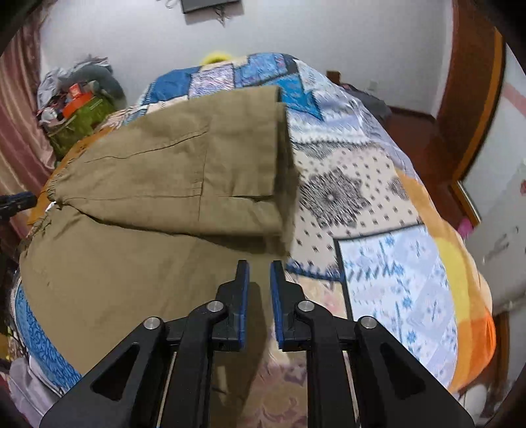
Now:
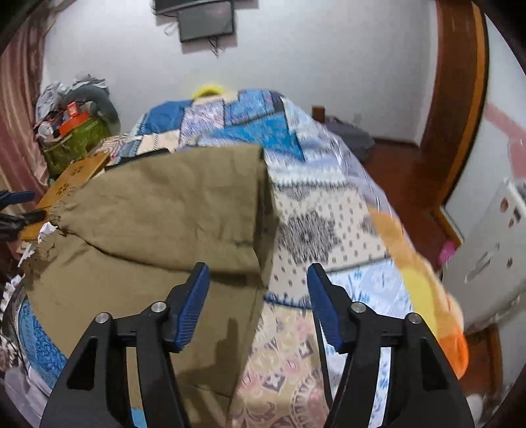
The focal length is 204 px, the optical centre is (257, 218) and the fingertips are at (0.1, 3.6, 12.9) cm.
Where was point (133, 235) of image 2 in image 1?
[130, 197]
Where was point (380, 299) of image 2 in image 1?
[415, 271]
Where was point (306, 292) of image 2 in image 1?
[334, 260]
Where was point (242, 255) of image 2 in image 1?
[260, 212]
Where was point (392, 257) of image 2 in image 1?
[425, 224]
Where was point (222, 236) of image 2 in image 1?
[235, 192]
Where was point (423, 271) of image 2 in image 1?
[456, 243]
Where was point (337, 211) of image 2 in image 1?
[363, 170]
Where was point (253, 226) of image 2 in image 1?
[274, 176]
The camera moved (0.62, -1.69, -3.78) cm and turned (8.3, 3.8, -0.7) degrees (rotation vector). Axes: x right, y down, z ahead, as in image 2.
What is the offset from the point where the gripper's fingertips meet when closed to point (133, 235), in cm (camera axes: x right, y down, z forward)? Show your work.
Same point in image 1: (130, 197)
Lens distortion: large, but it has little effect on this depth
Corrected for the turn = (130, 197) rotated by (-8.3, -3.8, 0.7) degrees = (111, 225)
Shift in x = 111 − 133 = -22 px
Pixels from centre = 111 − 257 = -146 px
Depth = (focal length × move right − pixels from centre × move ahead) ÷ shift = (204 × 0.62 − (-146) × (-3.78)) ÷ (-22) = (126.48 − 551.88) ÷ (-22) = -425.4 ÷ (-22) = 19.3 cm
Right of the camera ≈ -13.5 cm
Down from the camera ≈ 1.9 cm
Offset = (right, down, depth) − fingertips = (-13.5, 1.9, 19.3) − (0.1, 3.6, 12.9) = (-13.6, -1.7, 6.4) cm
Between the fingers? no
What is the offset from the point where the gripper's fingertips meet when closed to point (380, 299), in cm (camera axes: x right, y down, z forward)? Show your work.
Same point in image 1: (415, 271)
Lens distortion: too large to triangulate
Estimated depth ≈ 20.5 cm
Right of the camera ≈ 15.2 cm
Down from the camera ≈ 10.0 cm
Offset = (right, down, depth) − fingertips = (15.2, 10.0, 20.5) − (0.1, 3.6, 12.9) = (15.1, 6.4, 7.6) cm
Between the fingers? no
